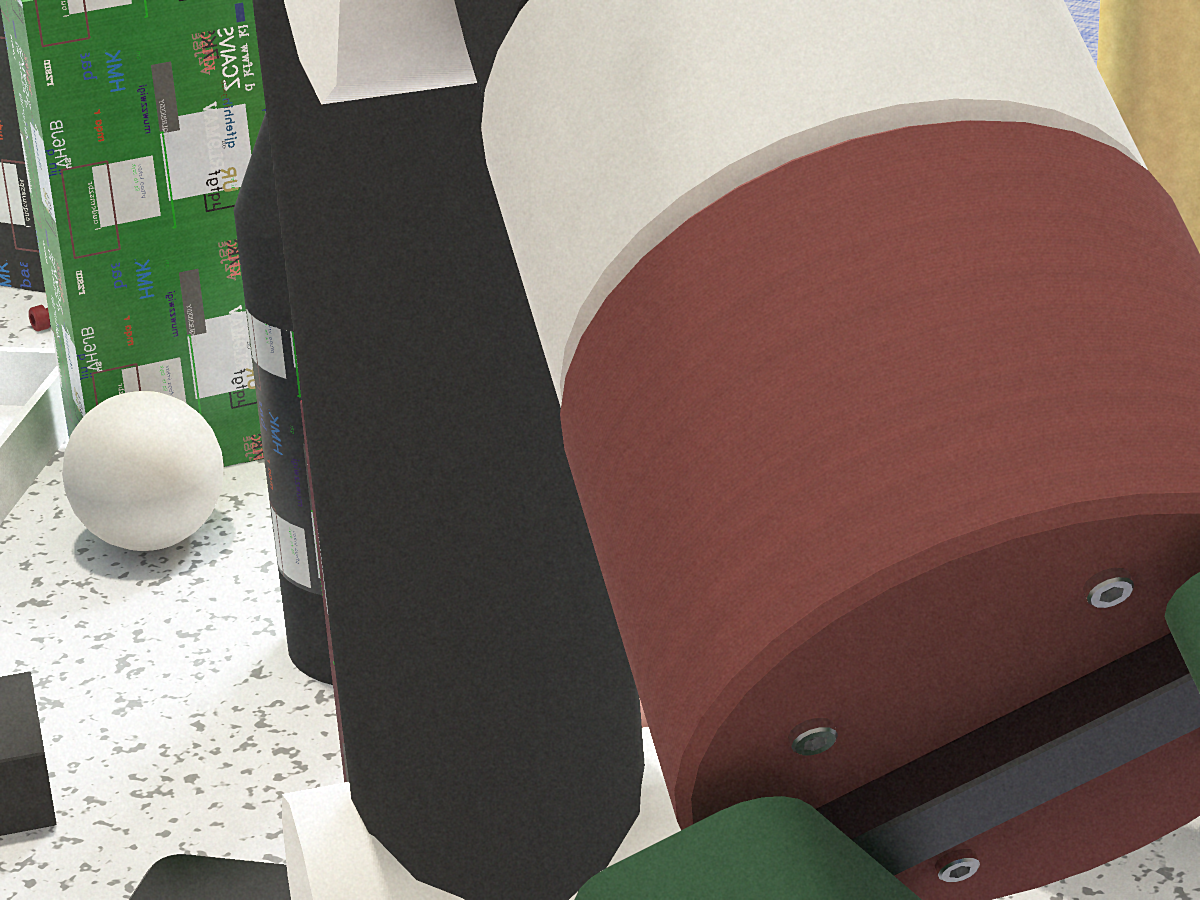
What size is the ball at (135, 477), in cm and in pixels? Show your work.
Physical size ≈ 6.6 cm
Endpoints: (86, 527), (199, 414)
Apparent size = sqrt((199 - 86)^2 + (527 - 414)^2) = 160 px
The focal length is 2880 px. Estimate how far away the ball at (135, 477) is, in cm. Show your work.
Depth = focal length * physical size / apparent size = 2880 * 6.6 / 160 = 118.8 cm
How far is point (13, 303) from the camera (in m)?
1.455
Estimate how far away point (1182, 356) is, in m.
0.297
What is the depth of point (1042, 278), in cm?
29.7
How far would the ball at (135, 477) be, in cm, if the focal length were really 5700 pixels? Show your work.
Depth = focal length * physical size / apparent size = 5700 * 6.6 / 160 = 235.1 cm
